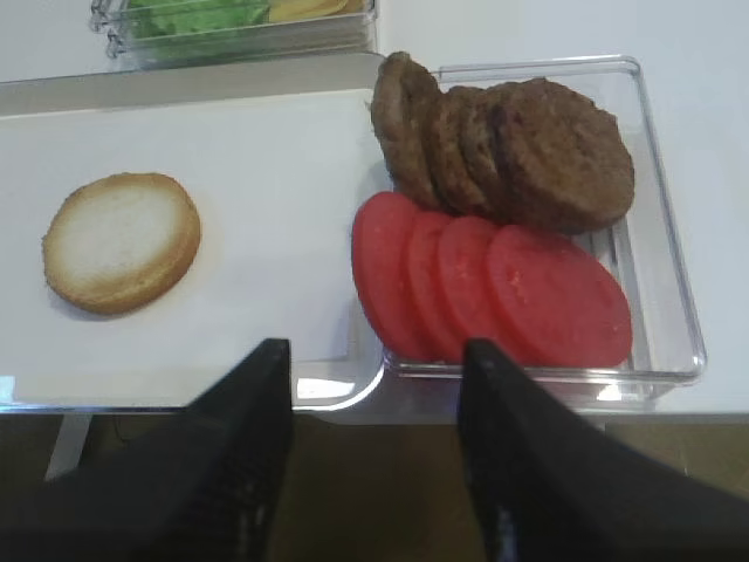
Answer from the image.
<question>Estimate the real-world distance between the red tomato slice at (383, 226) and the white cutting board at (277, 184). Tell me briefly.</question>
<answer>Looks like 0.137m.</answer>
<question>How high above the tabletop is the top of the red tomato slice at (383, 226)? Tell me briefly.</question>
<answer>It reaches 0.069m.</answer>
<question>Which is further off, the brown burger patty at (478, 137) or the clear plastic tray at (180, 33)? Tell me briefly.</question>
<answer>The clear plastic tray sits farther back.</answer>
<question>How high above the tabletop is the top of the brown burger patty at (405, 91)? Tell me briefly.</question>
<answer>It reaches 0.076m.</answer>
